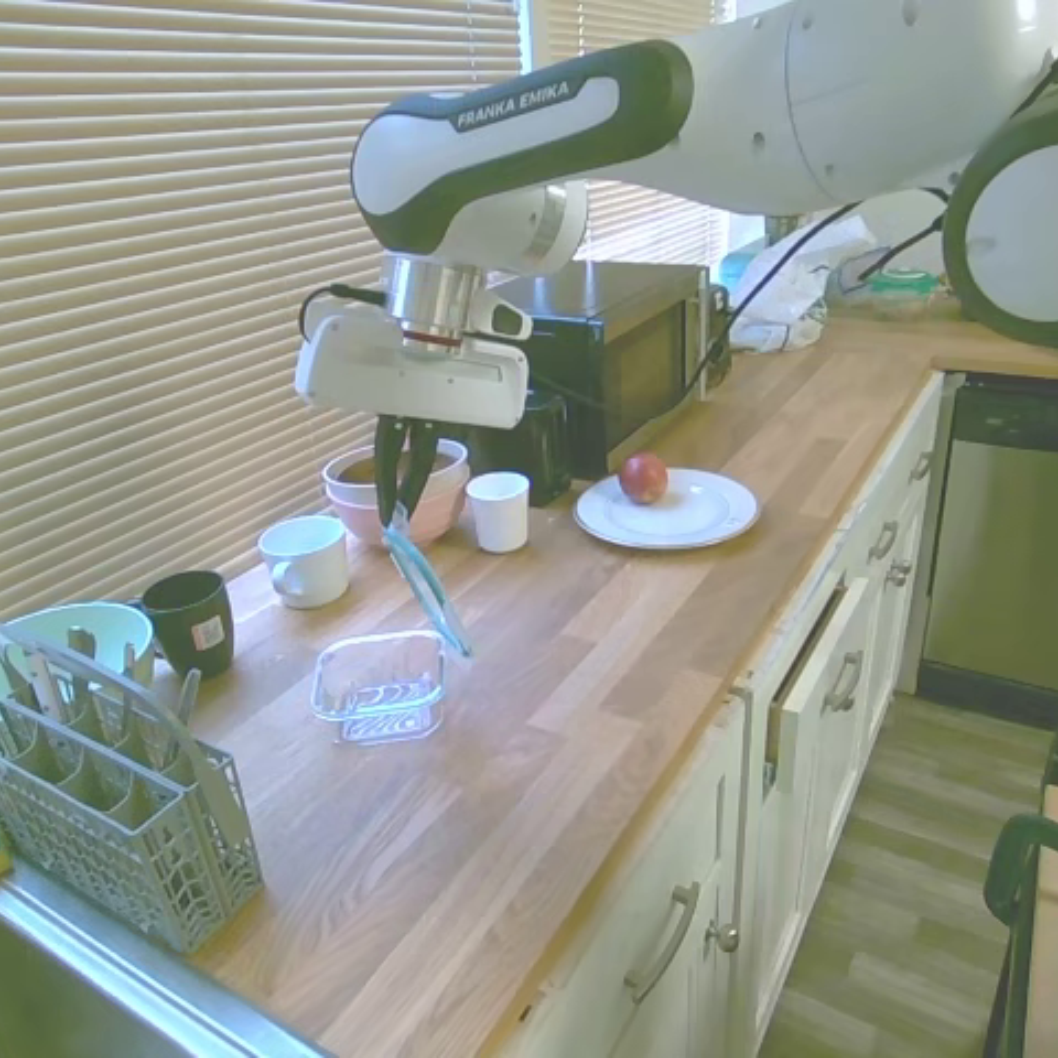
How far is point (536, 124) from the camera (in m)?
0.497
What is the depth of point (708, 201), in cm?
50.9
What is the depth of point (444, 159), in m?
0.536
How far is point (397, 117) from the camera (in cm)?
55.4
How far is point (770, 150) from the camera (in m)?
0.458
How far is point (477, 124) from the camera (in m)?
0.519
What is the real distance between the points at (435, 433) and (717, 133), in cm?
37.4
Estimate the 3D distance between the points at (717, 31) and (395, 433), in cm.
40.0
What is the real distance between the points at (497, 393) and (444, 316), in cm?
9.6
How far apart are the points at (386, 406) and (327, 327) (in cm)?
8.1
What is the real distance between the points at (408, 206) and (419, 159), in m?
0.029
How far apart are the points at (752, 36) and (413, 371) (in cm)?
37.2
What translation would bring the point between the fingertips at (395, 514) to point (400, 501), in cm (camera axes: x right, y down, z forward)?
0.4, -1.2, 0.1
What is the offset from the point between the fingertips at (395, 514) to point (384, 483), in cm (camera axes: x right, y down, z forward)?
-0.7, -2.7, -1.5
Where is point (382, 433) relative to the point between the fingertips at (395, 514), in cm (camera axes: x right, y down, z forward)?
-0.6, -7.0, -2.8
